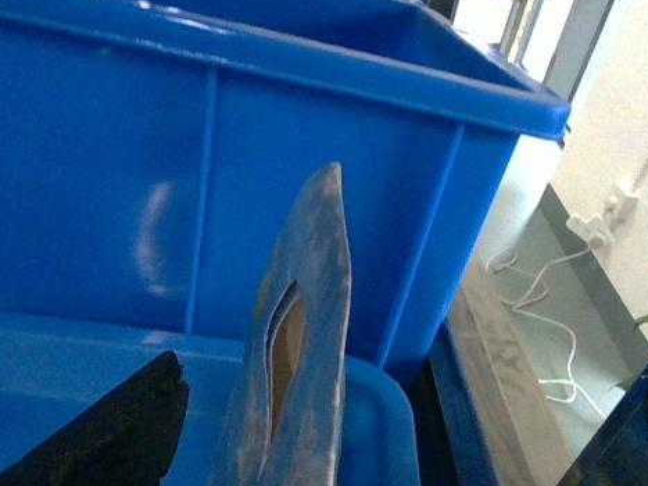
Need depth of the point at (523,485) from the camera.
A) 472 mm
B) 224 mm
B) 224 mm
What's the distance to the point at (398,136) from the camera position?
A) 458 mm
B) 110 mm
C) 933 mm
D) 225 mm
D) 225 mm
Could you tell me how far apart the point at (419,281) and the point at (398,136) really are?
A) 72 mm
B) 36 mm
A) 72 mm
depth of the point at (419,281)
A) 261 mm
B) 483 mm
A) 261 mm
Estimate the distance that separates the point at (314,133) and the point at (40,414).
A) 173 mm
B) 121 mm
A) 173 mm
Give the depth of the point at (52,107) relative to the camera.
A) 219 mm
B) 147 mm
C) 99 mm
A) 219 mm
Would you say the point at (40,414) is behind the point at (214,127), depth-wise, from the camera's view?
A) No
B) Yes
B) Yes
